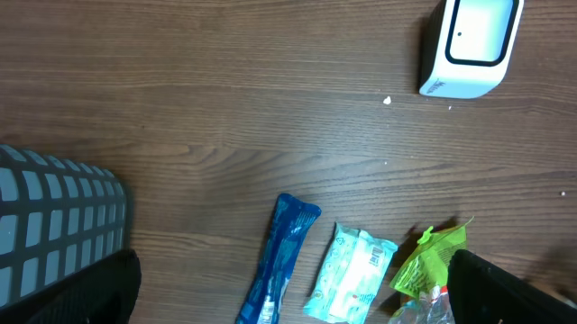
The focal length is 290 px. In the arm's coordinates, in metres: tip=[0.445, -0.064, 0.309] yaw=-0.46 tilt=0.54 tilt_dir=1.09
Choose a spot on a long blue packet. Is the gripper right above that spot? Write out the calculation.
Long blue packet: pixel (297, 214)
Spot straight below the gripper: (285, 207)
Offset right in the image ~ 0.015 m
Offset up in the image ~ -0.008 m
Image right, in the arm's axes = (cos(yaw), sin(yaw)) = (cos(-0.46), sin(-0.46)) = (0.896, -0.444)
Image up, in the arm's axes = (-sin(yaw), cos(yaw)) = (0.444, 0.896)
Move = offset right * image right + offset up * image up = 0.015 * (0.896, -0.444) + (-0.008) * (0.444, 0.896) = (0.010, -0.014) m
New position = tip + move = (0.445, -0.064) + (0.010, -0.014) = (0.455, -0.078) m
Distance to move = sqrt(0.010**2 + (-0.014)**2) = 0.017 m
Lined up (within 0.02 m)? 0.017 < 0.02, so yes
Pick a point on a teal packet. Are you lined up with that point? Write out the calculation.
Teal packet: pixel (359, 255)
Spot straight below the gripper: (285, 207)
Offset right in the image ~ 0.094 m
Offset up in the image ~ -0.058 m
Image right, in the arm's axes = (cos(yaw), sin(yaw)) = (cos(-0.46), sin(-0.46)) = (0.896, -0.444)
Image up, in the arm's axes = (-sin(yaw), cos(yaw)) = (0.444, 0.896)
Move = offset right * image right + offset up * image up = 0.094 * (0.896, -0.444) + (-0.058) * (0.444, 0.896) = (0.058, -0.094) m
New position = tip + move = (0.445, -0.064) + (0.058, -0.094) = (0.503, -0.158) m
Distance to move = sqrt(0.058**2 + (-0.094)**2) = 0.110 m
Lined up (within 0.02 m)? 0.110 >= 0.02, so no
